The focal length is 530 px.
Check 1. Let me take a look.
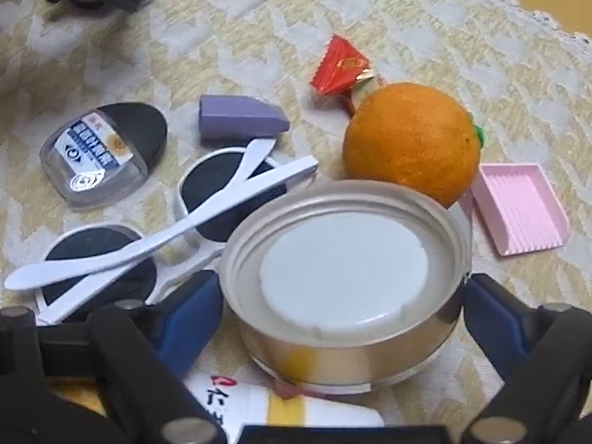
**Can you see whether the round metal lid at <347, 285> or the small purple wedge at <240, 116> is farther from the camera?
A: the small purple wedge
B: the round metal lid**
A

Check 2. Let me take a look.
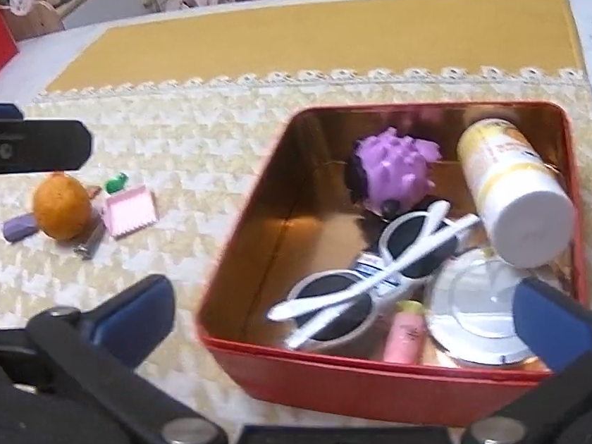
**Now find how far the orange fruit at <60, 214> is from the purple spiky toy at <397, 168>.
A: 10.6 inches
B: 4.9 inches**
A

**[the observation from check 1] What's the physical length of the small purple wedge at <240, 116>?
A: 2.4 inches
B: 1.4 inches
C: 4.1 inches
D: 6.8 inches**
B

